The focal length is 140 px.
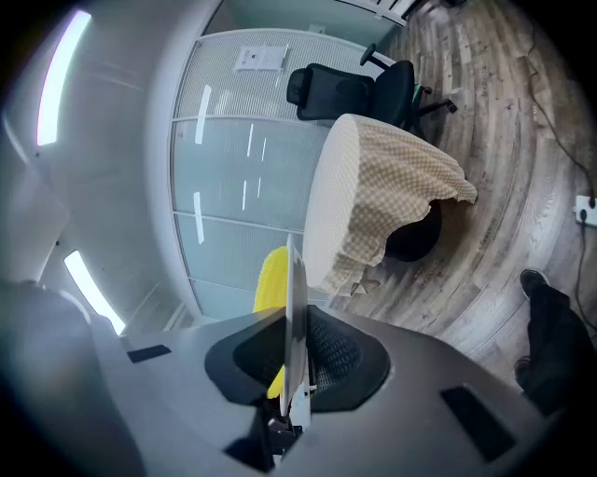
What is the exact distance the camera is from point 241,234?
5.148ft

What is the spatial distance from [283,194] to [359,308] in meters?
1.46

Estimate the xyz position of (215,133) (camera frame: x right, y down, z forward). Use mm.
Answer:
(-818, -1031, 1074)

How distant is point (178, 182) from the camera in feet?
4.13

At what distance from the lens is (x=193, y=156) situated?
3.776ft

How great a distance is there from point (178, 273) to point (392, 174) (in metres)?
2.80

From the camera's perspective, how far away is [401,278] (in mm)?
923

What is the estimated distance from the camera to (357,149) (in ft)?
1.20

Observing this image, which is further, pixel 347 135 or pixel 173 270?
pixel 173 270

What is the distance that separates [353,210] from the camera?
37.9 centimetres

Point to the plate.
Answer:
[291,307]

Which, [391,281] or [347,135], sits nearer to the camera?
[347,135]

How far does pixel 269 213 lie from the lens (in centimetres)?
147.2

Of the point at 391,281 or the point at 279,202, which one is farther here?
the point at 279,202

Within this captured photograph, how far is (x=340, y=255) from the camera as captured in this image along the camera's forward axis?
0.45 meters

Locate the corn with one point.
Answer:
(271, 274)

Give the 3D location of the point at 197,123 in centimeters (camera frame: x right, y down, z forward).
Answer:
(-103.5, -117.0, 100.1)

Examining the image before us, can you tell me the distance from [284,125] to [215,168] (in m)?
0.80

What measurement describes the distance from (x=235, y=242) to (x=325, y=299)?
1.58m
